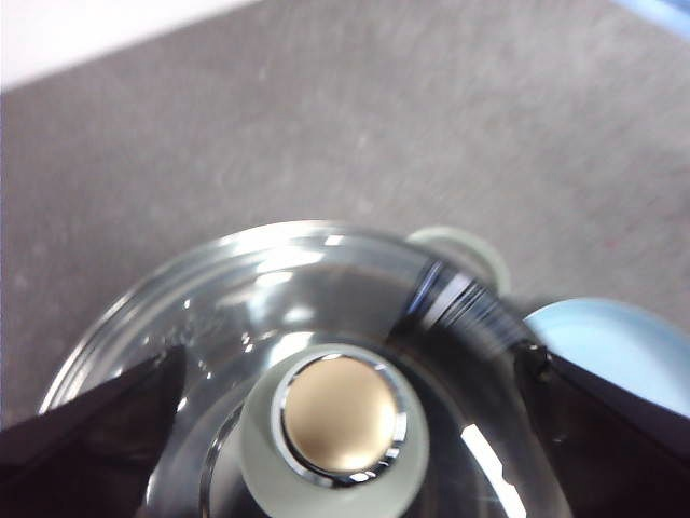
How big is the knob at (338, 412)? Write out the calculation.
Real size ≈ 4.0 cm
Edge pixels: (299, 373), (382, 455)
Size in pixels = √((382 − 299)² + (455 − 373)²) = 117 px
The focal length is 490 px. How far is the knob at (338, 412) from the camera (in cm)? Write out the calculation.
Depth = focal length × real size / size in pixels = 490 × 4.0 / 117 = 16.8 cm
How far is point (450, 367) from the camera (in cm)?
28.2
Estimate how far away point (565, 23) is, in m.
0.710
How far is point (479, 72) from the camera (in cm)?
61.6
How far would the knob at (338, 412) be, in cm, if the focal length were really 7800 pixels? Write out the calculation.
Depth = focal length × real size / size in pixels = 7800 × 4.0 / 117 = 266.7 cm
